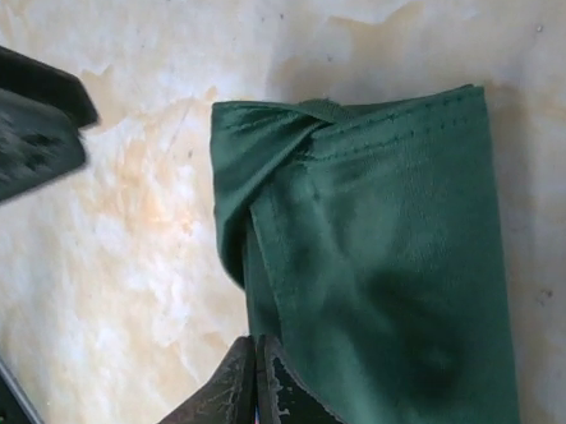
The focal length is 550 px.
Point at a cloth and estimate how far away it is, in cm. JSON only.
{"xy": [360, 231], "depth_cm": 14.1}
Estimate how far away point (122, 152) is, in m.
0.245
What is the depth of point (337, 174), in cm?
14.0
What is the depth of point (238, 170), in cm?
14.6
